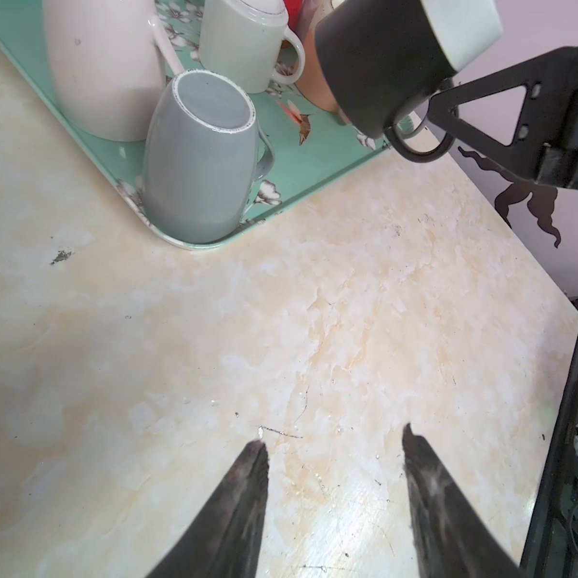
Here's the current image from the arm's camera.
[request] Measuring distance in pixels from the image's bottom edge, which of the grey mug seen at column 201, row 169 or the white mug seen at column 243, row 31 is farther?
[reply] The white mug.
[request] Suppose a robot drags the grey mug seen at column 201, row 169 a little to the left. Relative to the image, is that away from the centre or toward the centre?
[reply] Away from the centre.
